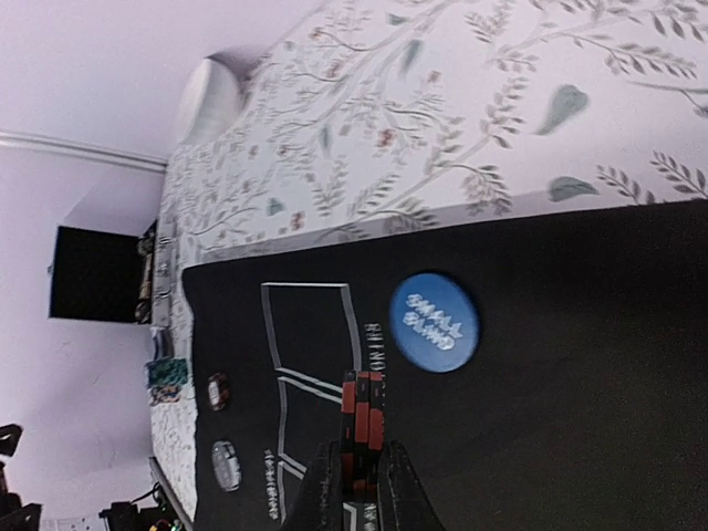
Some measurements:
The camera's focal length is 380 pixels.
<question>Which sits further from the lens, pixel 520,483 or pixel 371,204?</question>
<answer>pixel 371,204</answer>
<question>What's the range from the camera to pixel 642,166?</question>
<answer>approx. 11.8 cm</answer>
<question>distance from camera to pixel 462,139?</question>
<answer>approx. 18.9 cm</answer>
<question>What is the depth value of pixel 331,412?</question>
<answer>approx. 24.2 cm</answer>
